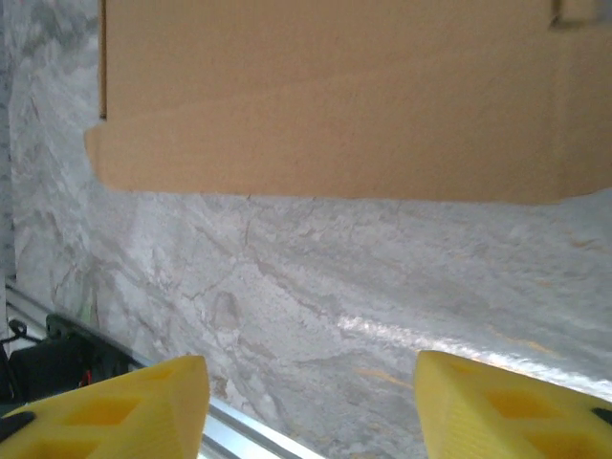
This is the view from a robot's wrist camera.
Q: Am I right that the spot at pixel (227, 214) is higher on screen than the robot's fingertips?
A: Yes.
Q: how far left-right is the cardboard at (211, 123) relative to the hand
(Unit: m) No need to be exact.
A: Maybe 0.05 meters to the left.
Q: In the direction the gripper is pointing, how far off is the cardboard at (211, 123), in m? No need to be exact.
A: 0.14 meters forward.
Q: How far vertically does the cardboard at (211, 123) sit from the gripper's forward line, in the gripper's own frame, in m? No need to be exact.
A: You need 0.04 meters up.
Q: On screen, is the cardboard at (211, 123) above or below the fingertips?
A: The cardboard at (211, 123) appears above the fingertips in the picture.
